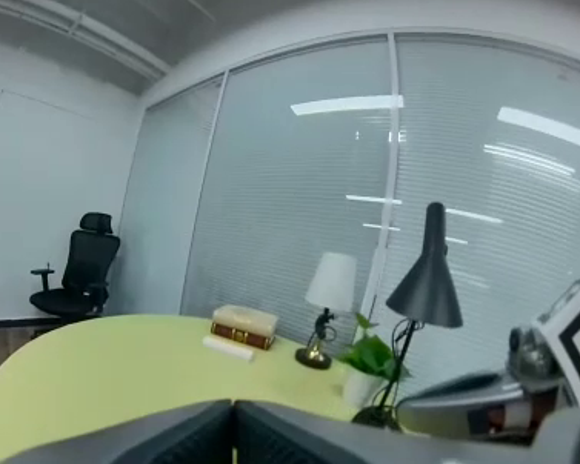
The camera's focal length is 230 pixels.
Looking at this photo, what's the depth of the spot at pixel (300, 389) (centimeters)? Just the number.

51.3

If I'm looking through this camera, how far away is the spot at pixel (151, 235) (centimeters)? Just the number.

162.5

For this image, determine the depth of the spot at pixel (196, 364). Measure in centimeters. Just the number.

49.1

